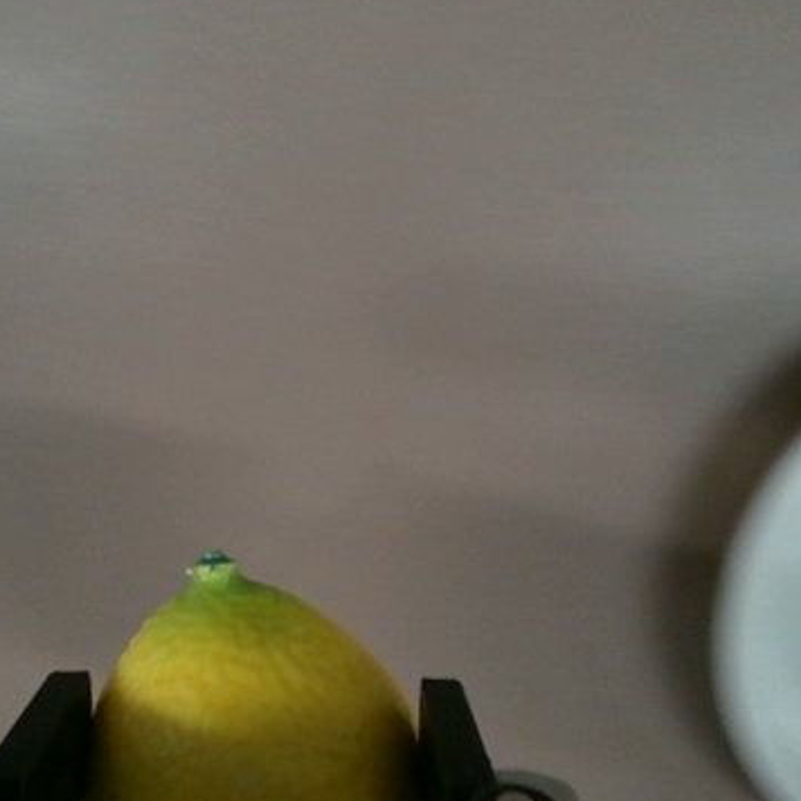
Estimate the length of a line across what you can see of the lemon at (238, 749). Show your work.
Real size ≈ 5.2 cm
Opposite edges: (93, 749), (415, 749)
Size in the image = 415 - 93 = 322 px
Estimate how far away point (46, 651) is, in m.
0.296
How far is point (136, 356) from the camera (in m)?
0.274
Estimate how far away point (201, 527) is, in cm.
28.5
